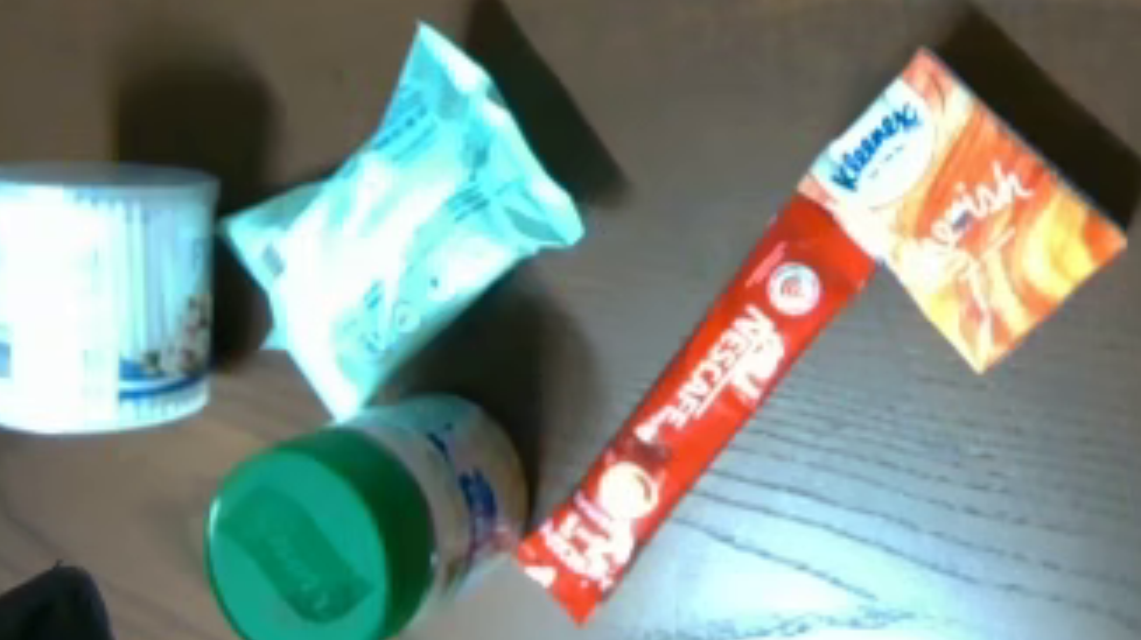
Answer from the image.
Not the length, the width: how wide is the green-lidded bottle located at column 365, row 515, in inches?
about 2.3 in
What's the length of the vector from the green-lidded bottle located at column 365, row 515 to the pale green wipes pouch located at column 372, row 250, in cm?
about 9.3 cm
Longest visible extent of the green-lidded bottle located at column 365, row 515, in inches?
about 3.8 in
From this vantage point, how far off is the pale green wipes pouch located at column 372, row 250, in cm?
about 36.6 cm
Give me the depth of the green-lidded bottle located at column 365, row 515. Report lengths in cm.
about 31.0 cm
